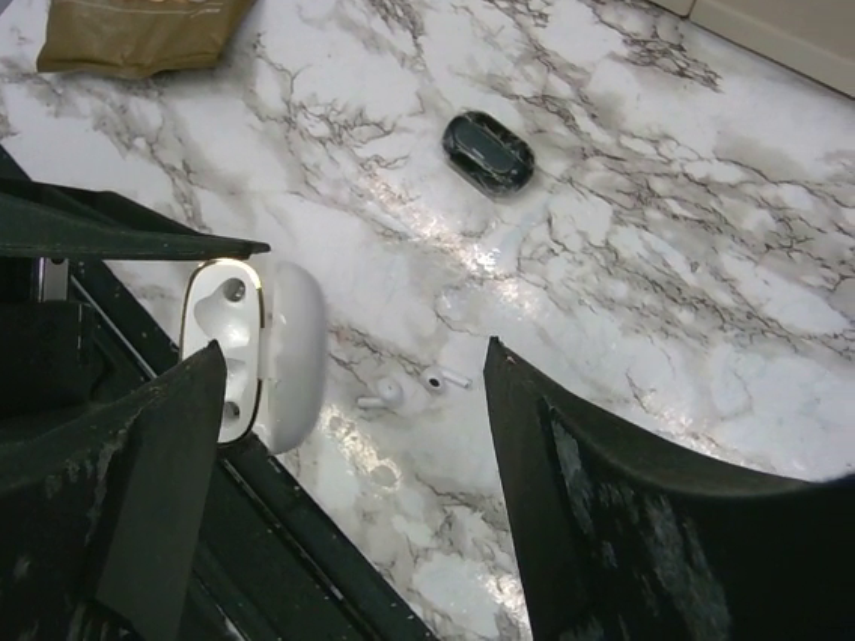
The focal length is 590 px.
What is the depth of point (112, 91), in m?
0.505
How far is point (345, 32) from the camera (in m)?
0.456
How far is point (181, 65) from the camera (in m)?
0.451
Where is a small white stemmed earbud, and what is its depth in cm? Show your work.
Pixel: (435, 378)
Edge pixels: (420, 379), (468, 379)
Apparent size = 468 − 420 = 48 px
Physical size ≈ 3.1 cm
Distance from the camera = focal length × physical size ÷ apparent size = 590 × 3.1 ÷ 48 = 38.1 cm
